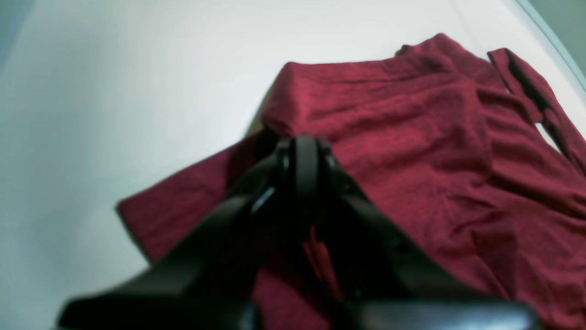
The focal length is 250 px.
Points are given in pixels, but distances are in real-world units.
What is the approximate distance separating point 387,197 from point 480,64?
0.21 metres

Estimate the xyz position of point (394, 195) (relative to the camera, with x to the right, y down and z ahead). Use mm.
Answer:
(68, 19, 174)

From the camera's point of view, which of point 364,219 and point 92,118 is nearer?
point 364,219

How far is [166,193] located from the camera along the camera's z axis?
0.12m

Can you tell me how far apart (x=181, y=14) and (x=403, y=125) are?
0.18m

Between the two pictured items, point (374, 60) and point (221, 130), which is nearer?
point (221, 130)

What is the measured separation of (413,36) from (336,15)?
9.5 cm

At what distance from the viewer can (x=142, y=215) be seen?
0.12 metres

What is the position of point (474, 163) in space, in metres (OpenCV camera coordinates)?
(0.147, -0.003, 0.206)

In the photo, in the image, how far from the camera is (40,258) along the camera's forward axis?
0.10 metres

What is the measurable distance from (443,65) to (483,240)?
15.7cm

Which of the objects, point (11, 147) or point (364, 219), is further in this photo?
point (11, 147)

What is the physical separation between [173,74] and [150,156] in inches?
2.18

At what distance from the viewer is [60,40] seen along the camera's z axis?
0.13m

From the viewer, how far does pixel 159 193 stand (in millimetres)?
124

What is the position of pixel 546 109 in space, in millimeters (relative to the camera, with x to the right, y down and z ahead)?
(293, -69, 288)

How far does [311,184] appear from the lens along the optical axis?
102mm

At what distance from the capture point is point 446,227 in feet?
0.59

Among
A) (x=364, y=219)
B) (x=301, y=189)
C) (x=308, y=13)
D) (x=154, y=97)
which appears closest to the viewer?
(x=364, y=219)

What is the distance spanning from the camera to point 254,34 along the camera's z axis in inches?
7.33

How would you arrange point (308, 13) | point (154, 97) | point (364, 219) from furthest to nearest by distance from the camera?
point (308, 13)
point (154, 97)
point (364, 219)

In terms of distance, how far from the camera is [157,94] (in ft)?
0.47

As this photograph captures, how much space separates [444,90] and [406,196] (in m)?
0.11
